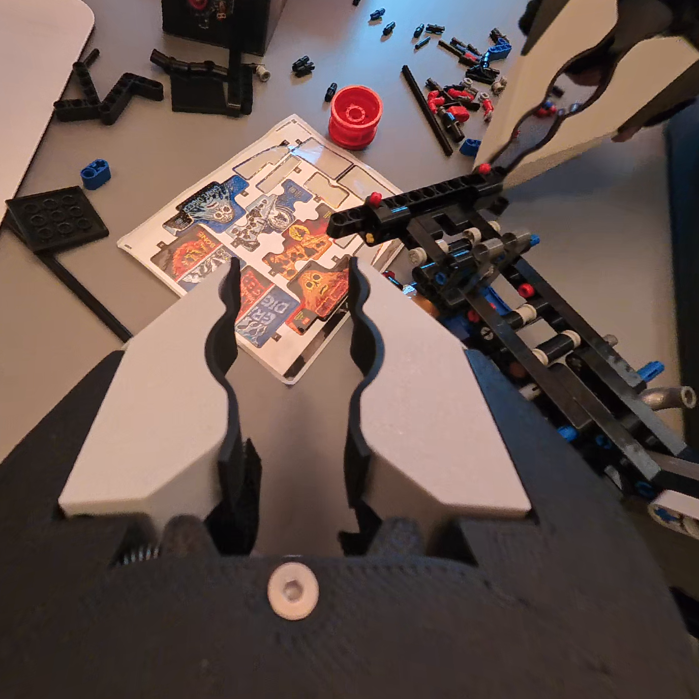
Q: Work out how far the spot at [124, 21] is from the camera's viewpoint. Answer in a sentence.
A: I'd say 0.233 m.
Q: Work out how far the spot at [413, 67] is from the camera's viewpoint. Answer in a sentence.
A: I'd say 0.310 m.
Q: Work out how far the spot at [608, 309] is from the camera's viewpoint. Answer in a sentence.
A: I'd say 0.259 m.
Q: Work out how far the spot at [320, 644] is from the camera's viewpoint. Answer in a sentence.
A: I'd say 0.049 m.
